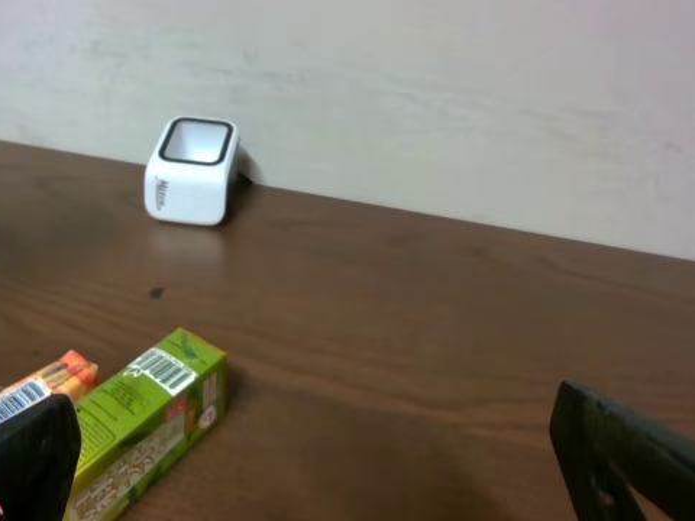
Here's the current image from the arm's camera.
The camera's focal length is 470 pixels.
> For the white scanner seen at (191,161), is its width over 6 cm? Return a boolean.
true
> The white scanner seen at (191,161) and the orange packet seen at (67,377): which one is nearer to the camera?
the orange packet
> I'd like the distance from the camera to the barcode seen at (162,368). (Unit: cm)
24.5 cm
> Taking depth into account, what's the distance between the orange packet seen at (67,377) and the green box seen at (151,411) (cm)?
5.5 cm
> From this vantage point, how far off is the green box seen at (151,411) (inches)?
8.7 in
